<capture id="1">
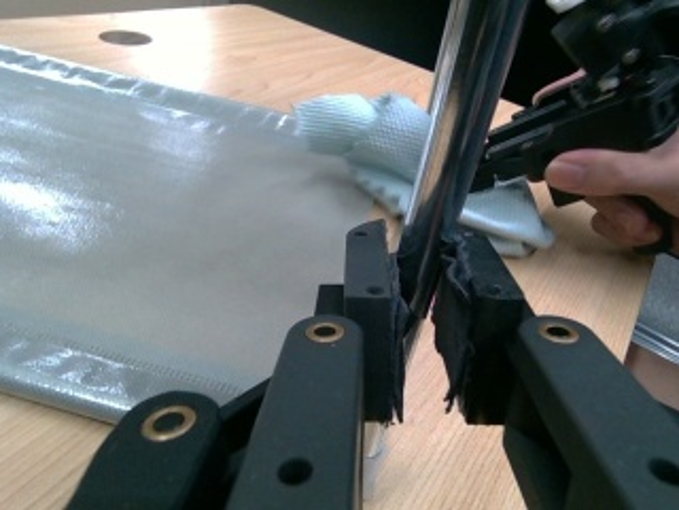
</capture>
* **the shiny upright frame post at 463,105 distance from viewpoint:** 0.08 meters.
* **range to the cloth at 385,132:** 0.27 meters.
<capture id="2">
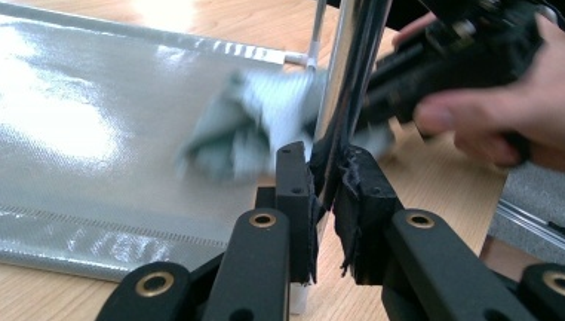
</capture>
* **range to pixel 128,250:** 0.16 meters.
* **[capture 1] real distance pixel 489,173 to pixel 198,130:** 0.21 meters.
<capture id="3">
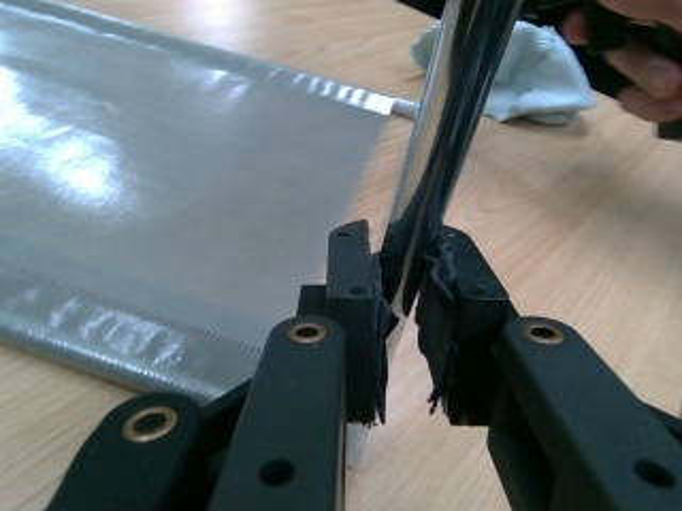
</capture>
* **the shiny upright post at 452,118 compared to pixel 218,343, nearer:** The shiny upright post at 452,118.
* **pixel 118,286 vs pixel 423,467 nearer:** Pixel 423,467.
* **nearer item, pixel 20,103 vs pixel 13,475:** Pixel 13,475.
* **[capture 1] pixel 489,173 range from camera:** 0.26 meters.
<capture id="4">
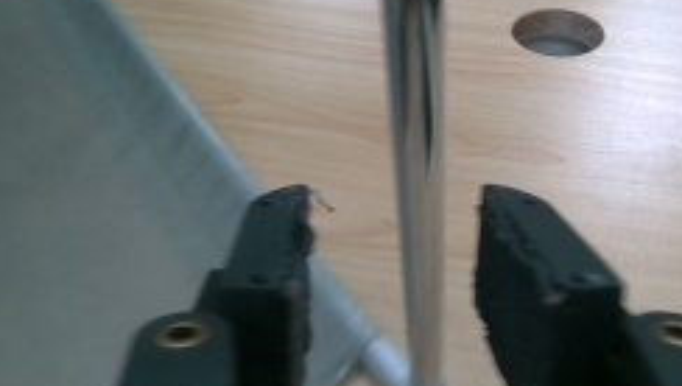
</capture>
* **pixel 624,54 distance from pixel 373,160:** 0.15 meters.
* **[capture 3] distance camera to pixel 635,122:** 0.43 meters.
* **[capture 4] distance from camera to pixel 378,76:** 0.32 meters.
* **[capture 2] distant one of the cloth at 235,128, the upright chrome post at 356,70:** The cloth.
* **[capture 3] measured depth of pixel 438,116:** 0.08 meters.
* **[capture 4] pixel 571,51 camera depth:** 0.33 meters.
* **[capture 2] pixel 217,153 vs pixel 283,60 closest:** Pixel 217,153.
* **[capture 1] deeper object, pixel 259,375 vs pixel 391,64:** Pixel 391,64.
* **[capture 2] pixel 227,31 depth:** 0.38 meters.
